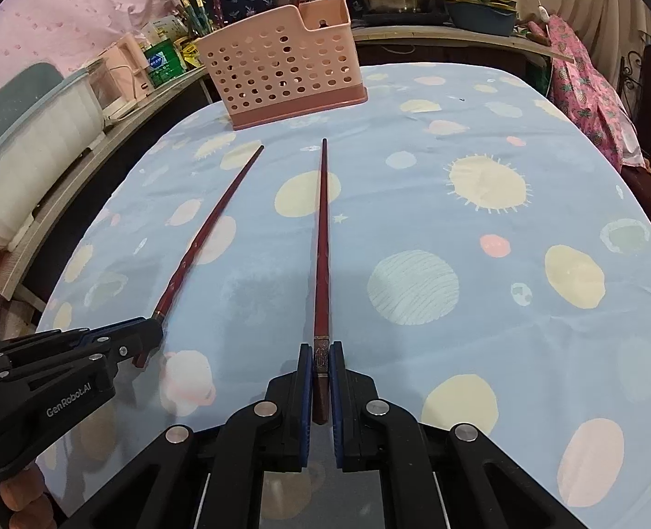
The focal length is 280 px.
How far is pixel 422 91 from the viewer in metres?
0.30

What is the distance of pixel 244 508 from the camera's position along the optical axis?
0.04m

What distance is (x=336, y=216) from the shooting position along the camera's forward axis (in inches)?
7.50

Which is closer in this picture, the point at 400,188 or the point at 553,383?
the point at 553,383

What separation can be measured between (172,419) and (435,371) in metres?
0.14

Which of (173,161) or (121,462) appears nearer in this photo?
(121,462)

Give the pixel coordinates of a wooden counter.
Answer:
(80, 171)

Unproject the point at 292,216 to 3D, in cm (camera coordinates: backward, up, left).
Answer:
(-20.1, 3.4, 2.3)

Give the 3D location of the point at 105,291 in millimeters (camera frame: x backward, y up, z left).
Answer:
(-214, -22, 210)

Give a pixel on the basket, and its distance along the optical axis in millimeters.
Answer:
(286,61), 268 millimeters

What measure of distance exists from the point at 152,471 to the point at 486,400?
0.419ft

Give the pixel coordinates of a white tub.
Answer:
(39, 157)

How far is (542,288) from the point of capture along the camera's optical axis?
0.12 m

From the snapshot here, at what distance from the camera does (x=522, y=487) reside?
3.9 centimetres

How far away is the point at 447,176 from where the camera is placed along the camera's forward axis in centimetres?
19.2

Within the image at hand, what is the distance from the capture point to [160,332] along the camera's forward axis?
0.16 metres

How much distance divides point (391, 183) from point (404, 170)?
0.02m

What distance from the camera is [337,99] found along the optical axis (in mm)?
310

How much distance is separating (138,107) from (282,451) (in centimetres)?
83.7

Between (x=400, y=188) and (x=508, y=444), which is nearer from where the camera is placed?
(x=508, y=444)
